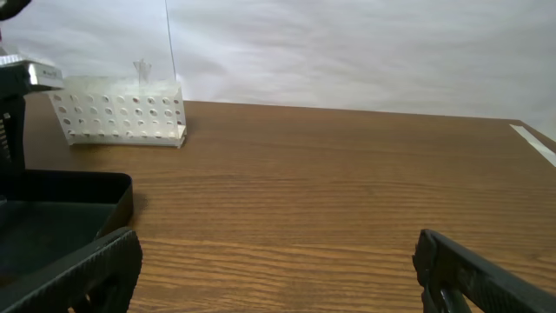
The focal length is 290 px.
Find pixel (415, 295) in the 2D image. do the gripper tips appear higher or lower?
higher
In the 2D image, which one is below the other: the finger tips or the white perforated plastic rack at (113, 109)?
the finger tips
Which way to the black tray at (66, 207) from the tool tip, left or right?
left
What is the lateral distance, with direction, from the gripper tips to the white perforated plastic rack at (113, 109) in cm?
left by 25.7
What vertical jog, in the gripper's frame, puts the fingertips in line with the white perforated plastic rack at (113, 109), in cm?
down by 6.5
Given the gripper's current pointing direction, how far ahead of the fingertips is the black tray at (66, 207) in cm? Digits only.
18.9
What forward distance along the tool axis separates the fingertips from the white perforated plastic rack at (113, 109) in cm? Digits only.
33.9
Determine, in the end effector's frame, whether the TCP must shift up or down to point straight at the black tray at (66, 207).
down
